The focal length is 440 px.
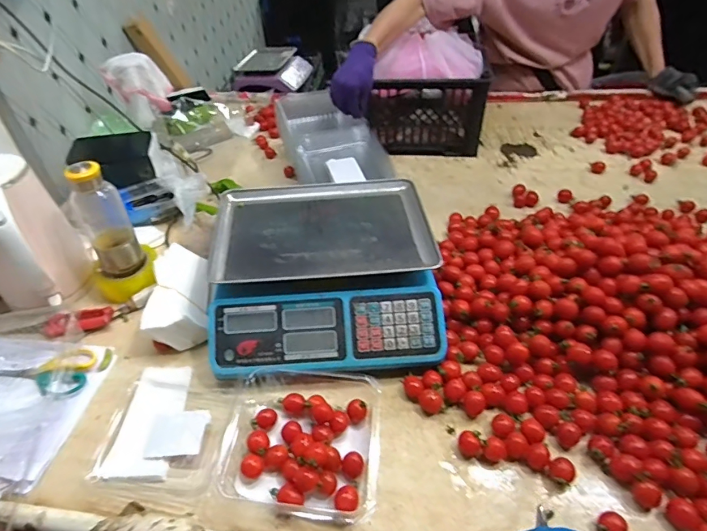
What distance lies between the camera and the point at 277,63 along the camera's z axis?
6.862 feet

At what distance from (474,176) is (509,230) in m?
0.275

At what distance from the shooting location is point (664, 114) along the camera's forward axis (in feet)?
4.041

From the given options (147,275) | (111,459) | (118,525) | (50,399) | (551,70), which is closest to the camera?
(118,525)

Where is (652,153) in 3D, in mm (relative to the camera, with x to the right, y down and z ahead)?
(695, -259, 1096)

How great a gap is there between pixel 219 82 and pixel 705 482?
214.5 cm

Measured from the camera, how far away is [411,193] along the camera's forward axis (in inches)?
30.91

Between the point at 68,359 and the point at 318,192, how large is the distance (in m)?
0.474

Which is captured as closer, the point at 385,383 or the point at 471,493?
the point at 471,493

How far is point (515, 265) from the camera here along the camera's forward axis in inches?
28.35

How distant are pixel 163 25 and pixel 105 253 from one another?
1153 millimetres

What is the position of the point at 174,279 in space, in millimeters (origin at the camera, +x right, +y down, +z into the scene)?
(-294, 23, 703)

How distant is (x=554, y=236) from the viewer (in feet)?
2.520

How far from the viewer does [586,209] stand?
0.881m

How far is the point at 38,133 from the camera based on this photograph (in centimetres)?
91.4

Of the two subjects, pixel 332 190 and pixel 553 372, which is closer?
pixel 553 372

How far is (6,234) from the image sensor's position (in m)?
0.576

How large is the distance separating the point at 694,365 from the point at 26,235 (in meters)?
0.934

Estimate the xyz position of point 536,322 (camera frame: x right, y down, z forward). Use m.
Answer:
(0.259, 0.082, 0.650)

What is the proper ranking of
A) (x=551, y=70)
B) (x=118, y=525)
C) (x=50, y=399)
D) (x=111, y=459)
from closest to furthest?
(x=118, y=525), (x=111, y=459), (x=50, y=399), (x=551, y=70)

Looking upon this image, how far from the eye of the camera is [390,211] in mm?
764

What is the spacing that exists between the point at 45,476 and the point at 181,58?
1570 millimetres

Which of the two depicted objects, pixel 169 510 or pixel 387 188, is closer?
pixel 169 510
